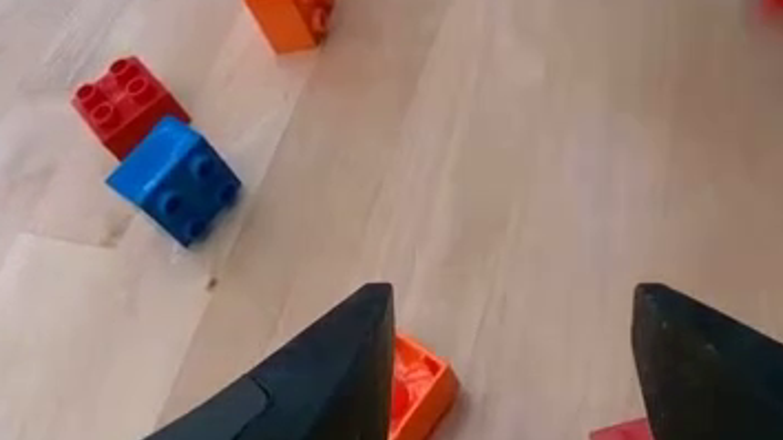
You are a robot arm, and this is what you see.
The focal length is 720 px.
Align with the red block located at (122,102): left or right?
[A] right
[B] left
B
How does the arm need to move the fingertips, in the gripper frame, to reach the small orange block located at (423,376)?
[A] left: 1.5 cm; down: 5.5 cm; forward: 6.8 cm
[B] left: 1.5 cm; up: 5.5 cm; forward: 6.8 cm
A
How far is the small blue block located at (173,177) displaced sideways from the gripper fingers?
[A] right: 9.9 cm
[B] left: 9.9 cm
B
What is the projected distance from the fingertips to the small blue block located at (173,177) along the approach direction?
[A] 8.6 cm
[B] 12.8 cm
B
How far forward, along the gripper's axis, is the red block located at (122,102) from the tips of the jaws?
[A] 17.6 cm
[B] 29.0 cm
A
